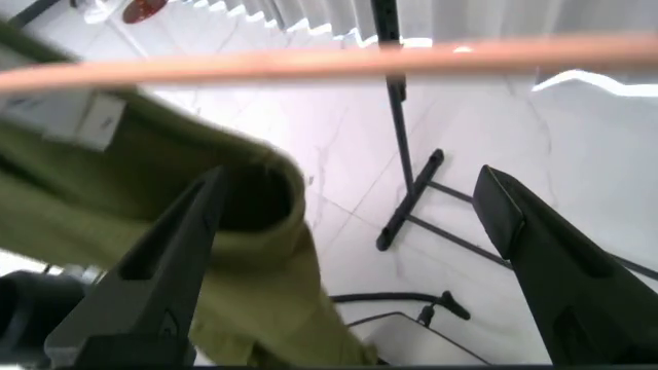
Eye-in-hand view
(1) Pixel column 466, row 244 — depth?
Solution: about 40 in
(2) Distance of pixel column 556, row 90 from the lens?
Solution: about 46 in
(3) Straight-line distance, pixel column 466, row 244 to pixel column 428, row 126?
Solution: about 19 in
(4) Pixel column 425, row 178 is how far from the camera?
Solution: about 44 in
(5) Which is farther from the spot the photo was taken from, pixel column 428, row 126 or pixel column 459, row 275?
Solution: pixel column 428, row 126
(6) How far is pixel column 393, row 260 from me, looking through this camera?
Solution: about 41 in
(7) How far from the camera would you say pixel column 435, row 219 is?
Solution: about 42 in
